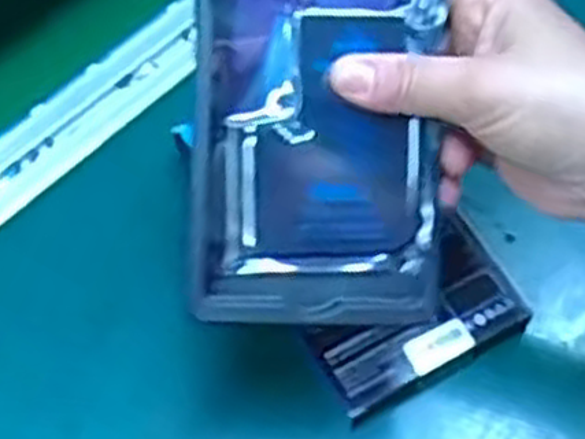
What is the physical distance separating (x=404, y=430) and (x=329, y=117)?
0.476 ft

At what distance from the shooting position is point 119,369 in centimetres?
45.8

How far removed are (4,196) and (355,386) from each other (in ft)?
0.671

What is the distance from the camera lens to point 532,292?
18.63 inches

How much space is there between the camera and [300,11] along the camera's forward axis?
37.9 cm

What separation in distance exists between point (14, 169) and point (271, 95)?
0.195 metres

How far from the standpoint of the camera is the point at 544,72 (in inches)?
14.03

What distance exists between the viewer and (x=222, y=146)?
14.70 inches

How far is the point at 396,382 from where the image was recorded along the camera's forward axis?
0.438 metres

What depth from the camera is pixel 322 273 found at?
38.2 cm

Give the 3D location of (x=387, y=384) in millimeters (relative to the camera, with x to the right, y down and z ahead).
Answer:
(40, 70, 437)

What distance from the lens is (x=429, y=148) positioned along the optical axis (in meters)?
0.386

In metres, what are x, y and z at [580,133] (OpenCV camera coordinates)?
(0.099, -0.029, 0.351)

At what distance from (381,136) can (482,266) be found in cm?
10.3

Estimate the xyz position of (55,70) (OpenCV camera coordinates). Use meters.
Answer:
(-0.141, -0.088, 0.613)

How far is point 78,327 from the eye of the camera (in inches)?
18.44
